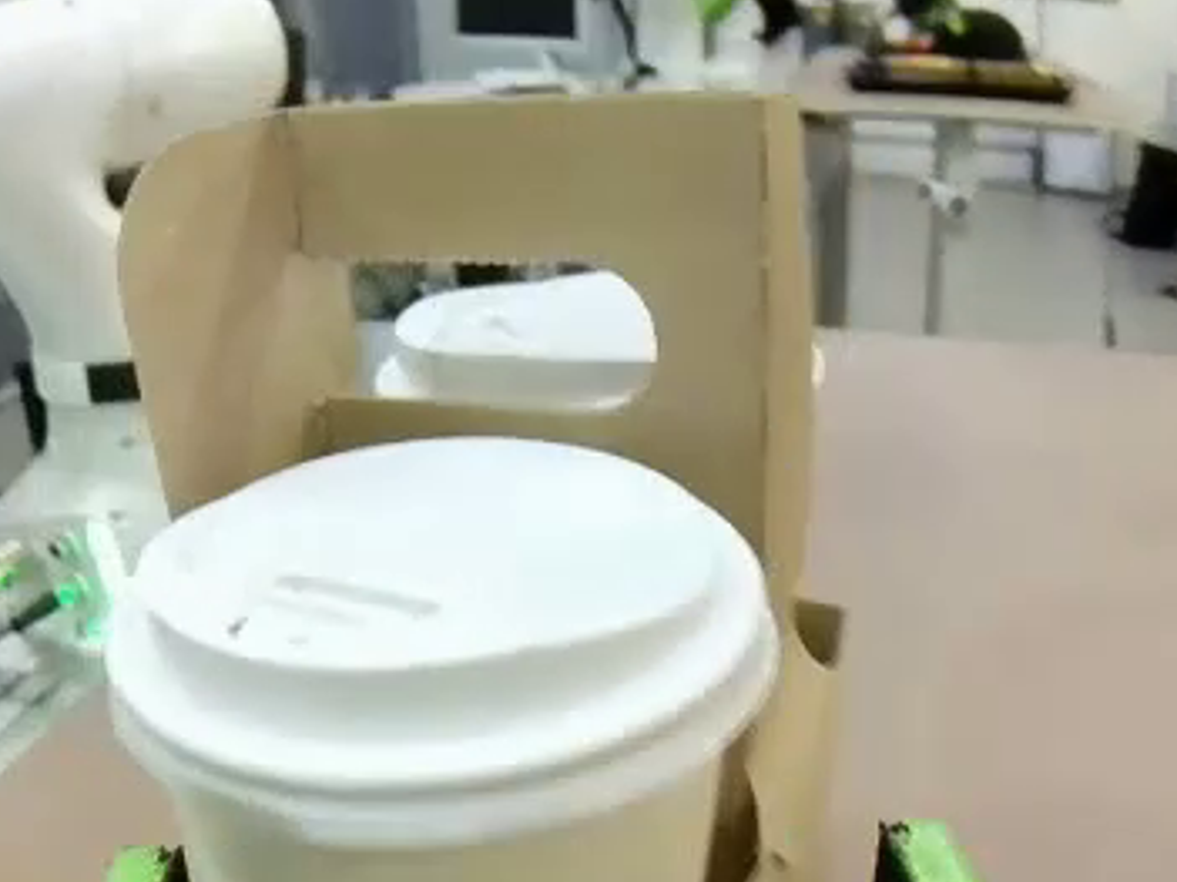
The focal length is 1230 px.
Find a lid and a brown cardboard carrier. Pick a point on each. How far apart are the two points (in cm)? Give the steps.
Lid: pixel (430, 638), depth ≈ 13.6 cm
Brown cardboard carrier: pixel (658, 189), depth ≈ 17.1 cm
Offset in the image plane ≈ 7.0 cm
Depth offset = 17.1 − 13.6 = 3.5 cm
Total distance = √(offset in the image plane² + depth offset²) = √(7.0² + 3.5²) = 7.8 cm
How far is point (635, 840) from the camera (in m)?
0.147
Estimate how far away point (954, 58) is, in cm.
193.8
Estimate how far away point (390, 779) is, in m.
0.129
